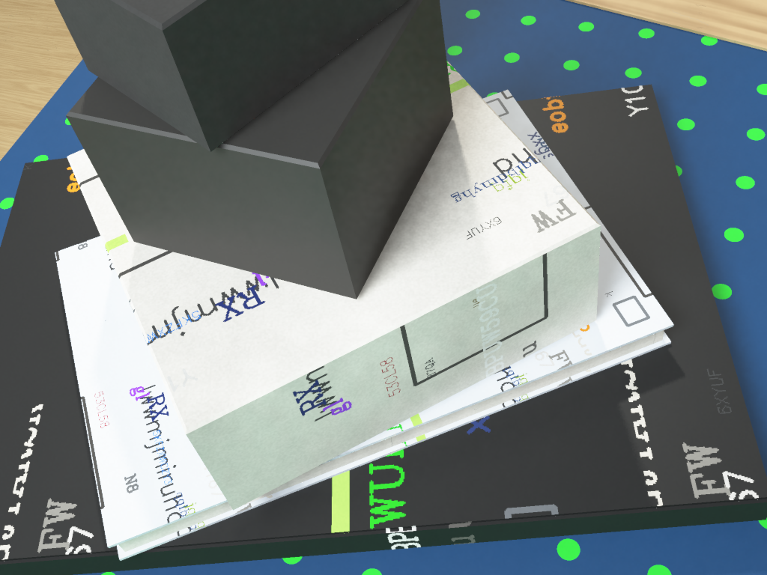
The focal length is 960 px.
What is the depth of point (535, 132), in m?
0.34
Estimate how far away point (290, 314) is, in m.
0.25
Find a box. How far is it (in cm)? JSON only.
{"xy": [287, 163], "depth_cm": 21.5}
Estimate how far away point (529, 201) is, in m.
0.26
